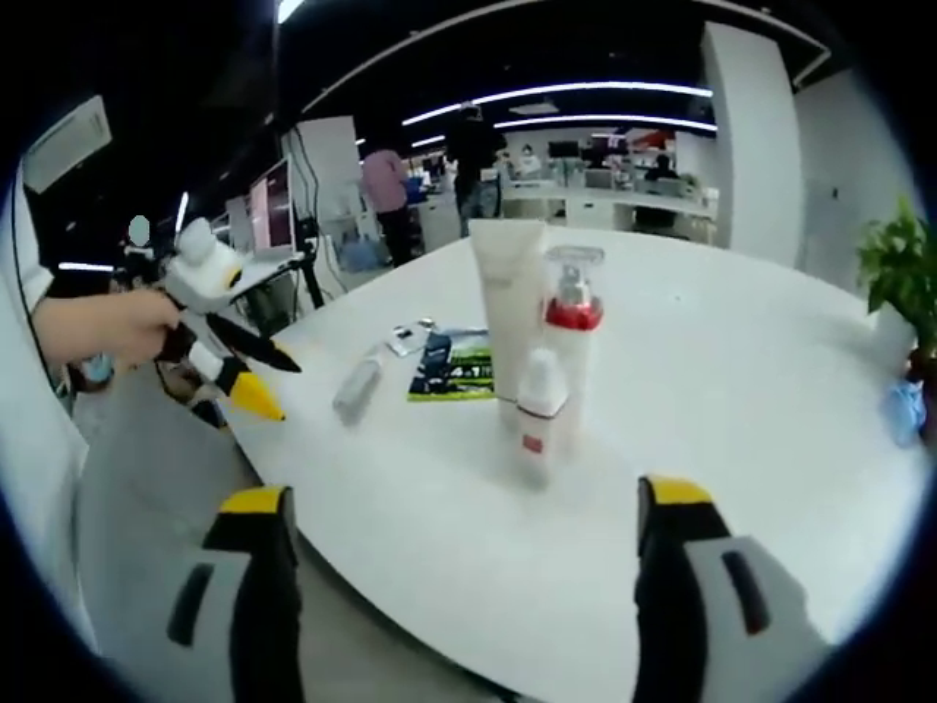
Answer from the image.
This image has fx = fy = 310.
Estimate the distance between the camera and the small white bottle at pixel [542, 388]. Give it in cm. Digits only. 17.9
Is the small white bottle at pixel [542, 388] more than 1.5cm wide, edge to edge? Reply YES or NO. YES
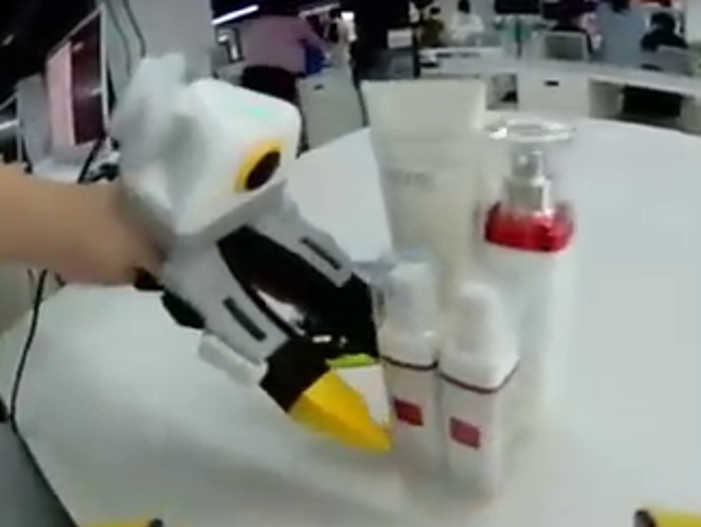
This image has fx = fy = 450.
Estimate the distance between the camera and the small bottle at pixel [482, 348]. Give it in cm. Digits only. 16.9
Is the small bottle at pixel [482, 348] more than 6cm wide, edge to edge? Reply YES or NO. NO
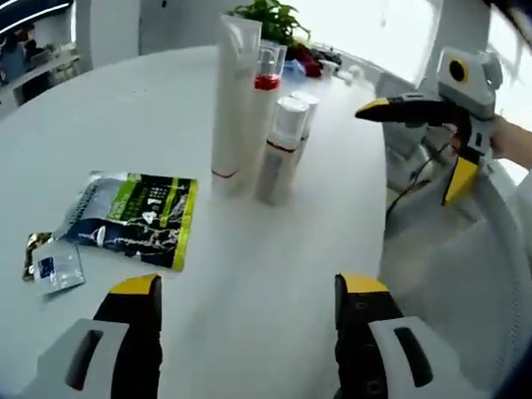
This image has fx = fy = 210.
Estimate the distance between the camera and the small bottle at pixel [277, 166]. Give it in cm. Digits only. 20.1
